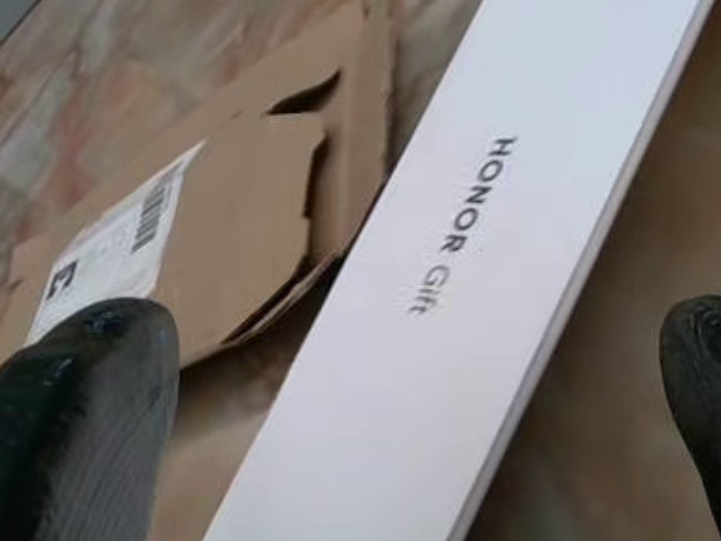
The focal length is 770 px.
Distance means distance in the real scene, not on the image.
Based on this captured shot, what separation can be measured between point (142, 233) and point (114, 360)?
0.824ft

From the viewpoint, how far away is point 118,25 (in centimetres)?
58.0

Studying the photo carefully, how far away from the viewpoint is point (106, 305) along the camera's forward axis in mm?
92

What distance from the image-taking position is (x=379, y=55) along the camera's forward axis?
0.26m

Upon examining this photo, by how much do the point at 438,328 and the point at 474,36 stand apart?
7.7 centimetres

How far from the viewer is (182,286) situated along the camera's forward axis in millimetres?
265

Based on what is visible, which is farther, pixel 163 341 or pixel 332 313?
pixel 332 313

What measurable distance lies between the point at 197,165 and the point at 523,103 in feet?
0.62

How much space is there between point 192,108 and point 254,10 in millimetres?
56

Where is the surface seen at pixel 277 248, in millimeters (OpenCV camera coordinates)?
(-25, -6, 232)

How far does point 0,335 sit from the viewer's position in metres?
0.40

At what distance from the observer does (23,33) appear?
0.88 m

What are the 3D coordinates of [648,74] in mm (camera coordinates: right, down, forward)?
(49, -33, 131)

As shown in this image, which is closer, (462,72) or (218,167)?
(462,72)

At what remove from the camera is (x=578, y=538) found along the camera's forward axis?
0.14 metres

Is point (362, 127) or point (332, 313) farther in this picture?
point (362, 127)

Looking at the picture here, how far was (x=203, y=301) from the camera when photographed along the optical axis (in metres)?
0.25

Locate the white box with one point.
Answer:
(449, 383)
